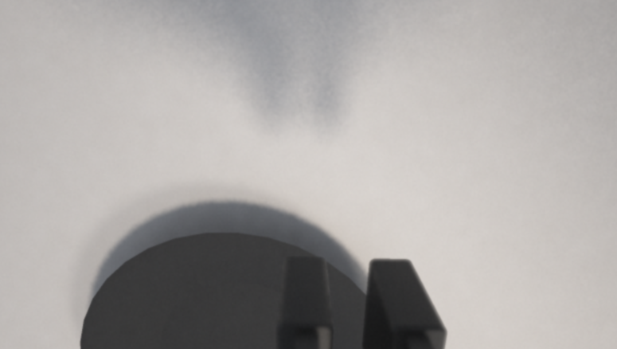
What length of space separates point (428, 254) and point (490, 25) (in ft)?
0.323

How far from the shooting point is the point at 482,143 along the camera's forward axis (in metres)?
0.159

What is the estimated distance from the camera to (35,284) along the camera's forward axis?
0.608ft

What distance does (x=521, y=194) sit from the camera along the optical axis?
0.541 ft

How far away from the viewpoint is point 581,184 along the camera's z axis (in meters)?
0.163

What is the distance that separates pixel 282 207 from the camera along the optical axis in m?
0.170

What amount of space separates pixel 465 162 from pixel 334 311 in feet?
0.284

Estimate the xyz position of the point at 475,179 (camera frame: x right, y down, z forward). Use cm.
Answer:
(7.1, 0.2, 16.4)

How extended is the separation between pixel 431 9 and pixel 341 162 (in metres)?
0.068

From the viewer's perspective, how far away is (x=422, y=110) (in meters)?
0.156

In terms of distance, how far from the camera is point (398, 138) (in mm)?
159

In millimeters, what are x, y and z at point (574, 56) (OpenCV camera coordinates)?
(102, -45, 148)

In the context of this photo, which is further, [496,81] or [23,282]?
[23,282]

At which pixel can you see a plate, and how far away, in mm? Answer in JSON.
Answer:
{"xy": [208, 309], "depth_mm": 182}

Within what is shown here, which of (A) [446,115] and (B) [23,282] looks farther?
(B) [23,282]

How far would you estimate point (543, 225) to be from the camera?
16.9cm

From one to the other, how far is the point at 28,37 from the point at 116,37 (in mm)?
37

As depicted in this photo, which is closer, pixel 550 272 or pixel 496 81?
pixel 496 81
